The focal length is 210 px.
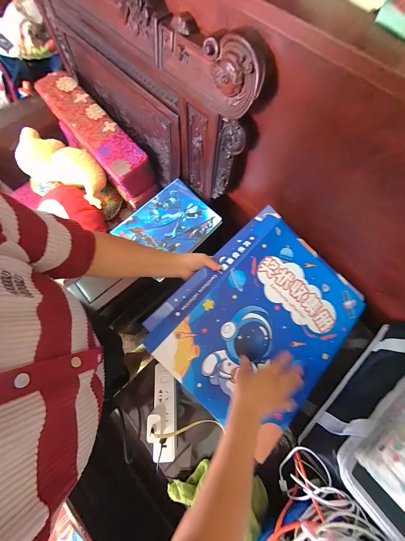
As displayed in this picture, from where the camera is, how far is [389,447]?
0.277m

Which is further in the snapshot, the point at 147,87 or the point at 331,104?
the point at 147,87

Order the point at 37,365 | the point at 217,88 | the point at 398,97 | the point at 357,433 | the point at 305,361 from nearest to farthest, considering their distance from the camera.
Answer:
the point at 37,365 < the point at 398,97 < the point at 357,433 < the point at 217,88 < the point at 305,361

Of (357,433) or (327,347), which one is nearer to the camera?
(357,433)

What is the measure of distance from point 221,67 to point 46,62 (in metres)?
1.138

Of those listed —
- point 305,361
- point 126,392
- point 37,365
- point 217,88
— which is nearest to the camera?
point 37,365

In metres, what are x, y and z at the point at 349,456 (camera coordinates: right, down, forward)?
(0.233, 0.293, 0.332)

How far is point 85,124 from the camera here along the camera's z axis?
0.791 m

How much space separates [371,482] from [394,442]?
3.68 inches

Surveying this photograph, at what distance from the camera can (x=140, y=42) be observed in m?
0.497

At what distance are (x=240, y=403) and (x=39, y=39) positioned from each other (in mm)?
1561

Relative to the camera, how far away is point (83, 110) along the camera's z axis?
802mm

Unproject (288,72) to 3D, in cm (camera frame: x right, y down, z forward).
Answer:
(15.0, -34.4, 36.5)

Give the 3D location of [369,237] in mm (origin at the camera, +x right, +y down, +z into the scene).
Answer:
(372, -72, 468)

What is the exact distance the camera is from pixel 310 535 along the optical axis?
323 millimetres

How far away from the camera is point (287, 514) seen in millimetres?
370

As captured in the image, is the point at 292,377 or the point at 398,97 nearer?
the point at 398,97

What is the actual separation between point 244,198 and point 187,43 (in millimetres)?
397

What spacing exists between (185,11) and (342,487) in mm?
910

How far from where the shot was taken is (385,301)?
547 millimetres

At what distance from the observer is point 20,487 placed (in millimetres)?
170

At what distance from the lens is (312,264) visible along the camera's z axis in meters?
0.551

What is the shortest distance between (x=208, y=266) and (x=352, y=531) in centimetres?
50.7
